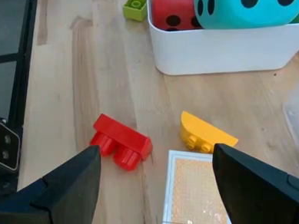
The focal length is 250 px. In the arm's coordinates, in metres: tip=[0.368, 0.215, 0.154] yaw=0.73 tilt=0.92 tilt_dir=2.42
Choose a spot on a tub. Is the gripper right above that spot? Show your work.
Tub: pixel (232, 52)
Spot straight below the gripper: (172, 216)
Error right in the picture ~ 0.082 m
Error up in the picture ~ 0.175 m
Picture right, in the arm's axes = (cos(yaw), sin(yaw)) = (cos(0.73), sin(0.73)) = (0.745, 0.667)
Picture up, in the arm's axes = (-sin(yaw), cos(yaw)) = (-0.667, 0.745)
Move = error right * picture right + error up * picture up = 0.082 * (0.745, 0.667) + 0.175 * (-0.667, 0.745) = (-0.056, 0.185) m
Goal = tip + move = (0.368, 0.215) + (-0.056, 0.185) = (0.312, 0.400) m
Distance to move = sqrt((-0.056)**2 + 0.185**2) = 0.193 m
Lined up (within 0.02 m)? 0.193 >= 0.02, so no
